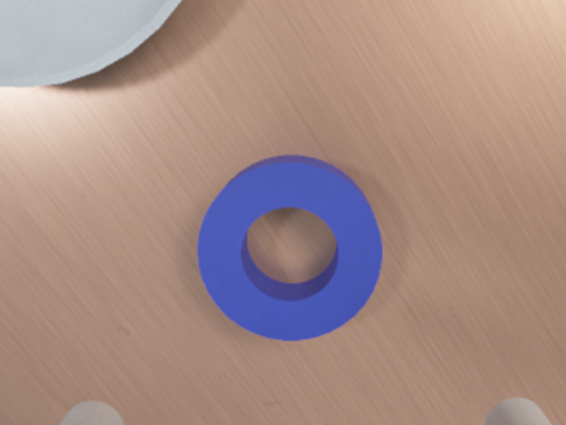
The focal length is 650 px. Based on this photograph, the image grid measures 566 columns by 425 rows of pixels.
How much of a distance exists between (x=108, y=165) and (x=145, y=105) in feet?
0.082

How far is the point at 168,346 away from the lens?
24.1cm

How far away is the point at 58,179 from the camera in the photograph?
9.04 inches

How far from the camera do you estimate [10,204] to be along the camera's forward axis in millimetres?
232

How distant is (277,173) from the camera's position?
20.6 cm

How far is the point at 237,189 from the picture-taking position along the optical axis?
20.8 centimetres

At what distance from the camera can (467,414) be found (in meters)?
0.241

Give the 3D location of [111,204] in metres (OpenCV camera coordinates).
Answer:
(-0.060, -0.003, 0.230)

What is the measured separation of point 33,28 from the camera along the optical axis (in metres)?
0.210

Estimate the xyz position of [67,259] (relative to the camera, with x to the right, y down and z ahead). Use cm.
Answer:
(-7.8, 1.7, 23.5)

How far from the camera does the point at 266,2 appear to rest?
0.214 meters

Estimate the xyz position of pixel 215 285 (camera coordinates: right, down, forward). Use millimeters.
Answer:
(-22, 24, 215)

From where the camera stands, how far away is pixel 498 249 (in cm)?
22.7
